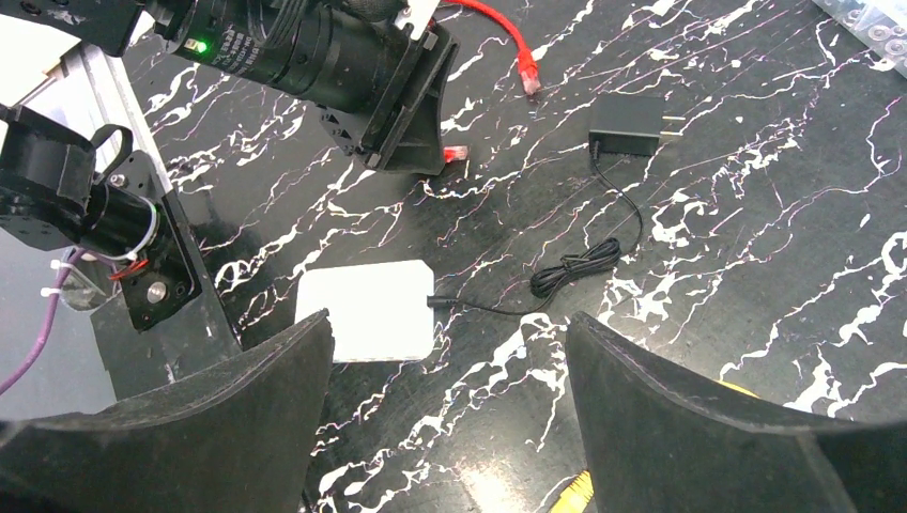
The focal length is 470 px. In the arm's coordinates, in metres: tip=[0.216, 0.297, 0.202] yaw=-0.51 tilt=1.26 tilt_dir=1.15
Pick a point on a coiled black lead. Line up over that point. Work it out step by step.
Coiled black lead: at (572, 266)
Going straight down, the gripper lands at: (513, 381)
Gap right in the image ≈ 0.047 m
Gap up in the image ≈ 0.073 m
Image right, in the arm's axes = (cos(yaw), sin(yaw)) = (cos(-0.51), sin(-0.51)) = (0.873, -0.488)
Image up, in the arm's axes = (-sin(yaw), cos(yaw)) = (0.488, 0.873)
Move = gap right · image right + gap up · image up = 0.047 · (0.873, -0.488) + 0.073 · (0.488, 0.873) = (0.077, 0.041) m
Goal = tip + move = (0.216, 0.297) + (0.077, 0.041) = (0.293, 0.338) m
Length of the move = √(0.077² + 0.041²) = 0.087 m
Lined up to begin with (within 0.02 m)? 0.087 ≥ 0.02, so no
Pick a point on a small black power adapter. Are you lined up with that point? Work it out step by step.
Small black power adapter: at (626, 138)
Going straight down, the gripper lands at: (513, 381)
Gap right in the image ≈ 0.093 m
Gap up in the image ≈ 0.161 m
Image right, in the arm's axes = (cos(yaw), sin(yaw)) = (cos(-0.51), sin(-0.51)) = (0.873, -0.488)
Image up, in the arm's axes = (-sin(yaw), cos(yaw)) = (0.488, 0.873)
Move = gap right · image right + gap up · image up = 0.093 · (0.873, -0.488) + 0.161 · (0.488, 0.873) = (0.160, 0.095) m
Goal = tip + move = (0.216, 0.297) + (0.160, 0.095) = (0.376, 0.392) m
Length of the move = √(0.160² + 0.095²) = 0.186 m
Lined up (within 0.02 m)? 0.186 ≥ 0.02, so no
